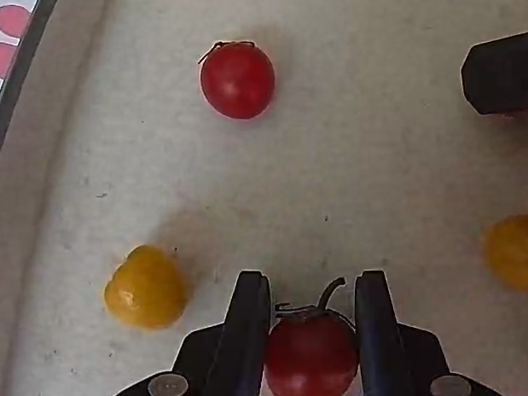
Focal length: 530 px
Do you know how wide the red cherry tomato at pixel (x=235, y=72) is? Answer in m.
0.019 metres
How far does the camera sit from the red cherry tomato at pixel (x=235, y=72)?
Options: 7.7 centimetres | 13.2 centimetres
13.2 centimetres
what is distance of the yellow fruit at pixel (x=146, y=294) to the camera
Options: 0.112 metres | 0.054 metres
0.112 metres
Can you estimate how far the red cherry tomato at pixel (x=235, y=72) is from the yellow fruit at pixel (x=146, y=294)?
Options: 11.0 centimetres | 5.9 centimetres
5.9 centimetres
